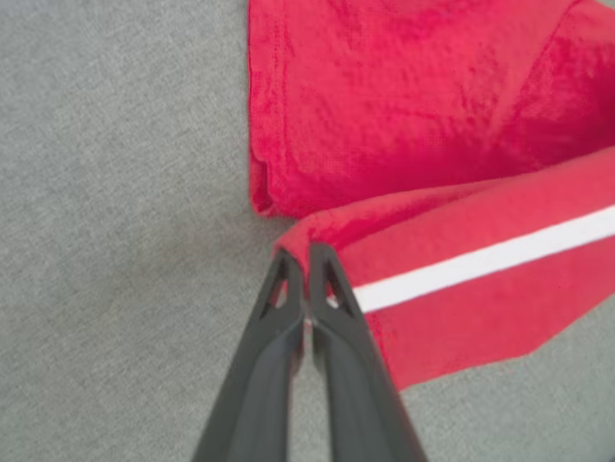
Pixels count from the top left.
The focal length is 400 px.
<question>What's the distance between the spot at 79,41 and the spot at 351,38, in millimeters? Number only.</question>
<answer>138</answer>
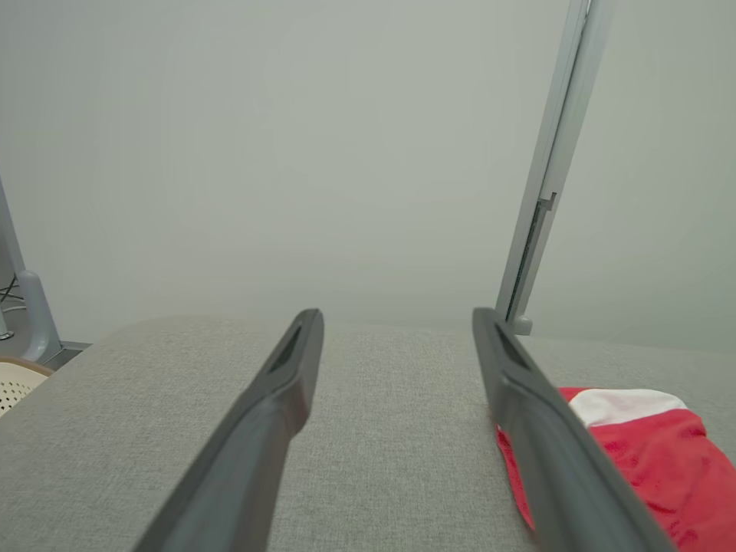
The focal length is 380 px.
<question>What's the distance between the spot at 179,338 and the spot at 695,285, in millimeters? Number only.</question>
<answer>952</answer>
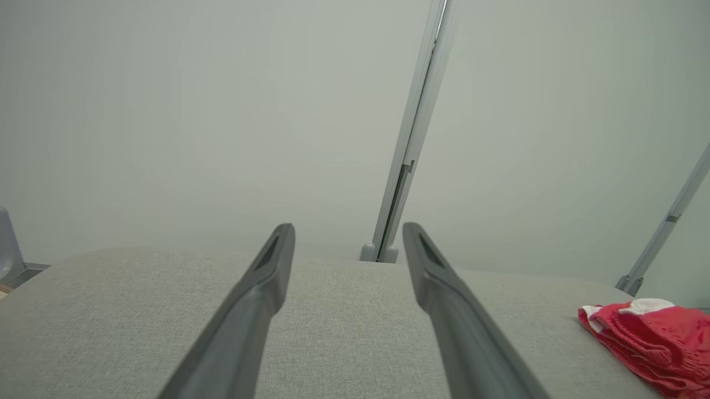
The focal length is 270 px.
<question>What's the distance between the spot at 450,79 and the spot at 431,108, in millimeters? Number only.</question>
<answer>80</answer>
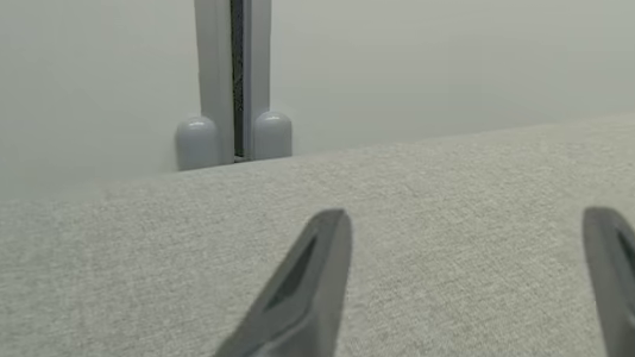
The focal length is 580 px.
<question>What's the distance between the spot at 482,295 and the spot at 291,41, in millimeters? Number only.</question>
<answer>452</answer>
